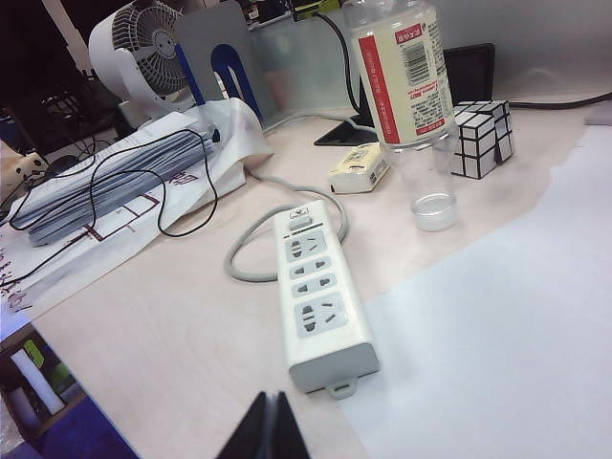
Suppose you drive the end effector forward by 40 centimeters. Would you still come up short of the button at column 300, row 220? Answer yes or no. No
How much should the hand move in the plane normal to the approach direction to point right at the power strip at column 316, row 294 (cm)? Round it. Right 1 centimeter and down 12 centimeters
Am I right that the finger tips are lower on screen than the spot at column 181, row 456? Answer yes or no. No
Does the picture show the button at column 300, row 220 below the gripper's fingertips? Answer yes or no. No
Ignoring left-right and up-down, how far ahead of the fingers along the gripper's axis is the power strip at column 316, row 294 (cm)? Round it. Approx. 18 centimeters
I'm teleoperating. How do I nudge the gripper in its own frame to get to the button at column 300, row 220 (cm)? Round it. Left 1 centimeter; down 12 centimeters; forward 29 centimeters
